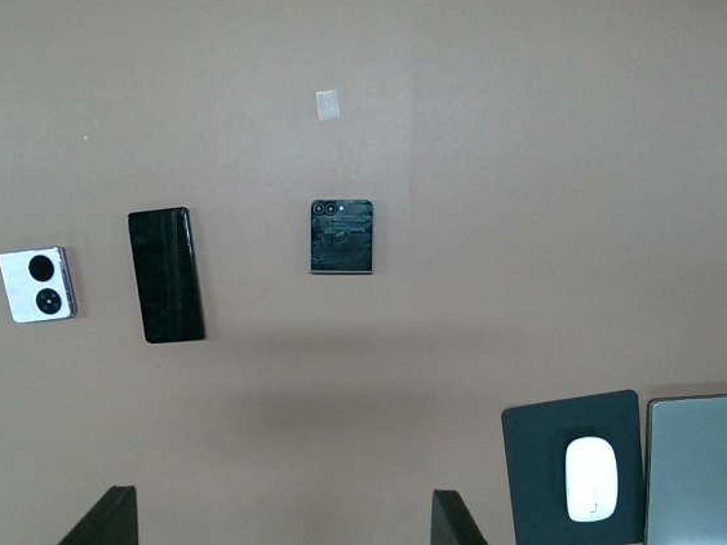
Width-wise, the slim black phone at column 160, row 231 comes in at 6.9 centimeters.
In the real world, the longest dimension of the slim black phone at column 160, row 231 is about 15.4 centimeters.
